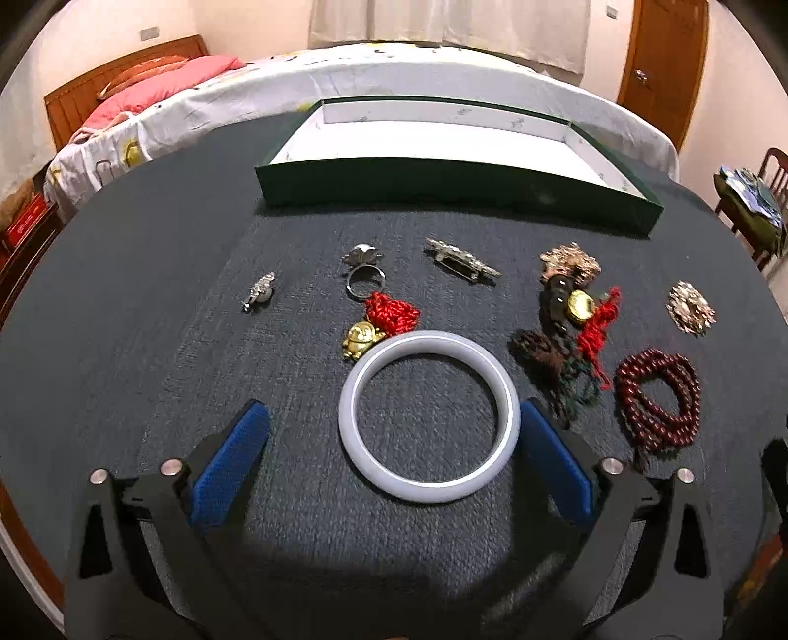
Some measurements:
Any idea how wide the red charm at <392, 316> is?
About 16 millimeters.
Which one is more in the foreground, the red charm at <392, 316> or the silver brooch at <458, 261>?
The red charm.
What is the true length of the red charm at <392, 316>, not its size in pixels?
About 23 millimeters.
